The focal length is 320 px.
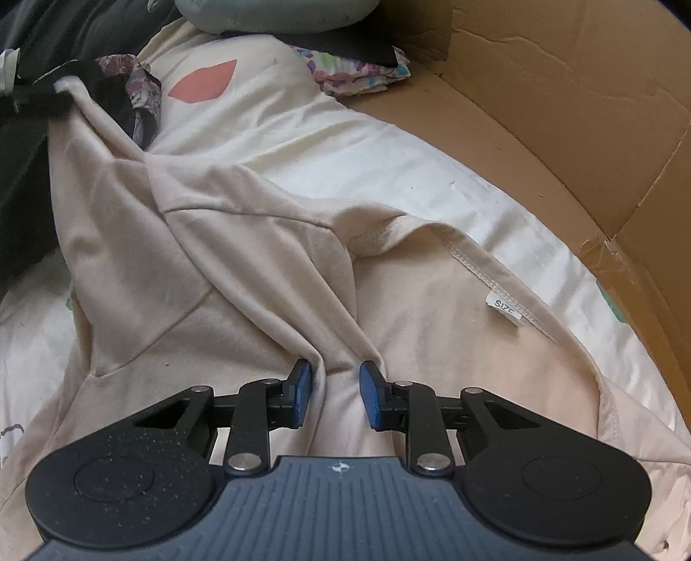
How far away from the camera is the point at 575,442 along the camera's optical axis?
5.5 centimetres

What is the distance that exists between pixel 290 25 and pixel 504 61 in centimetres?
24.2

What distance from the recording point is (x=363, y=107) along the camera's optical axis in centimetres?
32.7

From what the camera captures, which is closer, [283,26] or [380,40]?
[283,26]

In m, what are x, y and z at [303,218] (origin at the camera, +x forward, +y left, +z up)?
(0.144, 0.017, 0.034)

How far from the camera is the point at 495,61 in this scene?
0.259 metres

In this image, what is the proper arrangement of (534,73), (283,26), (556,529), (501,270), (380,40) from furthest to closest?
(380,40) > (283,26) > (534,73) > (501,270) > (556,529)

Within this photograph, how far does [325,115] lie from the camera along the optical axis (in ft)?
0.893

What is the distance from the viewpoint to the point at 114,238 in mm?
122

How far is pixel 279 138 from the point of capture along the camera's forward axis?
25.4 centimetres

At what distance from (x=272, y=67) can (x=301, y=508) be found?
1.153 ft

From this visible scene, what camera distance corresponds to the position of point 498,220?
0.651 ft

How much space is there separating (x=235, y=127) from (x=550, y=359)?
1.021 ft

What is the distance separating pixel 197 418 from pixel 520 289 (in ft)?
0.572

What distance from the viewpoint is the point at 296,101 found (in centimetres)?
27.8

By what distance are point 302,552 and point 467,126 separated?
37.6 cm

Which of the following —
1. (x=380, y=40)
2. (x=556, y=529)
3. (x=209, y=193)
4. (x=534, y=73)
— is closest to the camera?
(x=556, y=529)

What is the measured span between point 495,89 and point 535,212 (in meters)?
0.170

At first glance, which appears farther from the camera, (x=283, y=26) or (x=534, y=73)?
(x=283, y=26)

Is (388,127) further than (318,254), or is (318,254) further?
(388,127)

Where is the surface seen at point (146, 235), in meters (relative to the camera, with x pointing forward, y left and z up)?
(0.124, 0.087, 0.026)

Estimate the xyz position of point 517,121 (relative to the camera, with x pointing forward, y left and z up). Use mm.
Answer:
(278, -193, 188)

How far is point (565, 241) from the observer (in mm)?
224
